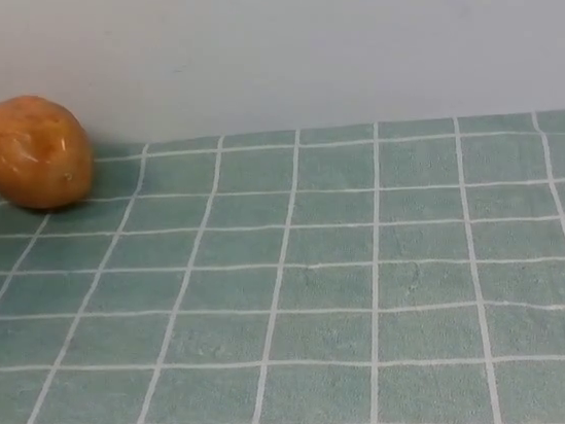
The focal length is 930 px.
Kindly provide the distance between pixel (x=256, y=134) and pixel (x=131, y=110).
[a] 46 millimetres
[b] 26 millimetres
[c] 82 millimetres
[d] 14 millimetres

c

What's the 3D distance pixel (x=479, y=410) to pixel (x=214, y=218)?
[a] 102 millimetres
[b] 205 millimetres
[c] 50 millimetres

b

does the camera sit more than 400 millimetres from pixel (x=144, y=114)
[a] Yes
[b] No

a

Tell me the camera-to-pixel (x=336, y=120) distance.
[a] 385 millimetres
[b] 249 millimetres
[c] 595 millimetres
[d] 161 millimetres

c

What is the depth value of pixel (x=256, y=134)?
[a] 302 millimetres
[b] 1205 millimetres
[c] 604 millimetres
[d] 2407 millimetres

c

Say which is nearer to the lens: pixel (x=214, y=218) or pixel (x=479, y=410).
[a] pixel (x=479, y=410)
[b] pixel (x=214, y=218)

a

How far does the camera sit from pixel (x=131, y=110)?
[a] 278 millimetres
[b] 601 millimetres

b

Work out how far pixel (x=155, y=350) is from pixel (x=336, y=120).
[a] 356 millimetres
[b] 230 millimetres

b

